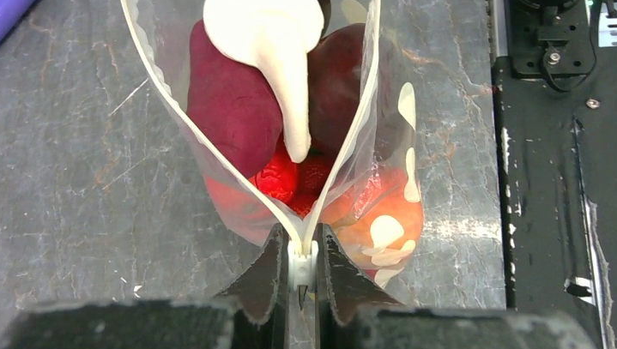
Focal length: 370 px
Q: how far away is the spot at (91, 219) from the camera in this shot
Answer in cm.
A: 38.3cm
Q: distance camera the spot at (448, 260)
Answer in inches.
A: 12.4in
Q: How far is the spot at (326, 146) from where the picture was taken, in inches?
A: 8.6in
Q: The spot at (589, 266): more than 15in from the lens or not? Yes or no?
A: No
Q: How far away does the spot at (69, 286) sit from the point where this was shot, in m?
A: 0.363m
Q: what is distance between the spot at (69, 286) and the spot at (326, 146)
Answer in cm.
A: 31.5cm
